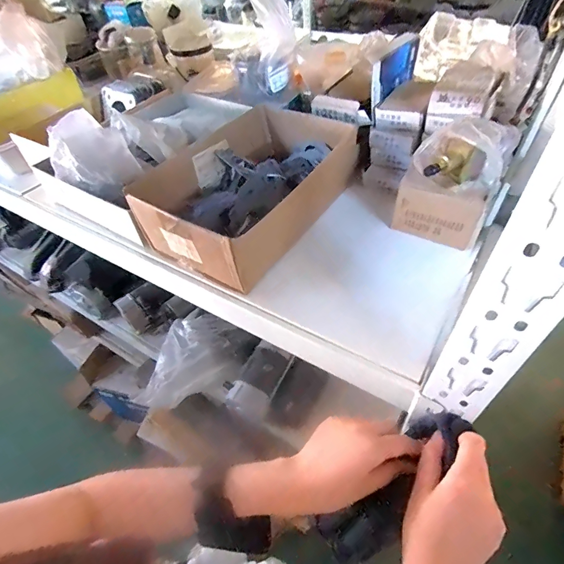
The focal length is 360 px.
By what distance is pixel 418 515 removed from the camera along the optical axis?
1.011ft

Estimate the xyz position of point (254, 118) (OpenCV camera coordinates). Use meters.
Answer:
(-0.043, -0.257, 0.571)

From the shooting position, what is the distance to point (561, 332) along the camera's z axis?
7.183 ft

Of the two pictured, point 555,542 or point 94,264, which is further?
point 555,542

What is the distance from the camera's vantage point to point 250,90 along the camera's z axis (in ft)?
2.296

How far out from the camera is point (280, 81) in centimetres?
67.2

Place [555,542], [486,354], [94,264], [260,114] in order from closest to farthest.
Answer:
[486,354] → [260,114] → [94,264] → [555,542]

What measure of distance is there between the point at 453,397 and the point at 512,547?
1.687 metres

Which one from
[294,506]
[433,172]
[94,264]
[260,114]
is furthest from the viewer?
[94,264]

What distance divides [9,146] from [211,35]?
0.616 metres

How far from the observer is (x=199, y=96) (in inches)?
27.83

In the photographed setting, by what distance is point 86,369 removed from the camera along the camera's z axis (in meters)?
1.194

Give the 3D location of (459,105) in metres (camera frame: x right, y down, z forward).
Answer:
(0.225, -0.224, 0.460)

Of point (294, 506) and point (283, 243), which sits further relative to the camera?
point (283, 243)

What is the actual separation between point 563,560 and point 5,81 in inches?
84.89

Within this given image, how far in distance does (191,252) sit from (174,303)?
392 millimetres

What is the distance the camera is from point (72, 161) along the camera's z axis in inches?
20.25

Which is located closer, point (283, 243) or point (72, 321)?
point (283, 243)

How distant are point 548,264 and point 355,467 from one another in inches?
9.38

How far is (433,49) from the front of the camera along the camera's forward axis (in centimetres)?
69.2

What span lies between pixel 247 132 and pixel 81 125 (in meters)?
0.243

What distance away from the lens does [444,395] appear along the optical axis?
1.097 feet

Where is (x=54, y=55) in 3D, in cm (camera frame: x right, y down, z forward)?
(-52.8, -52.5, 84.2)
